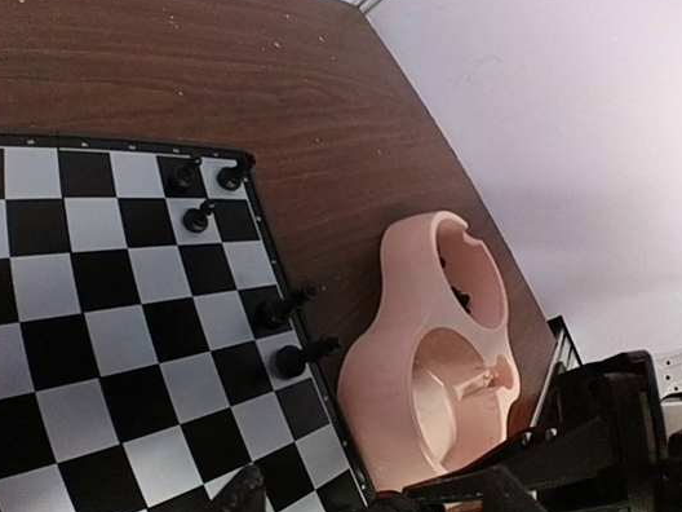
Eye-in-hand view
How far back from the lens is the point at column 74, row 298? (in cm) Digits only.
18.2
Who's closer to the camera, the point at column 459, row 12 or the point at column 47, row 480?
point at column 47, row 480
What's the range from the camera to the point at column 416, row 327? (in cm) Digits only.
31.6
the camera and the point at column 544, row 73 less than 94 centimeters apart? Reply YES or NO.
YES
Estimate the camera's range to the point at column 488, row 14. (in cm) Digits only.
65.3
Distance, the point at column 74, row 298 to the point at column 47, row 480? (in cm) Digits only.
8.5
what's the real distance the point at column 416, row 327 to the point at column 459, row 12
(in cm) Digits only.
63.2
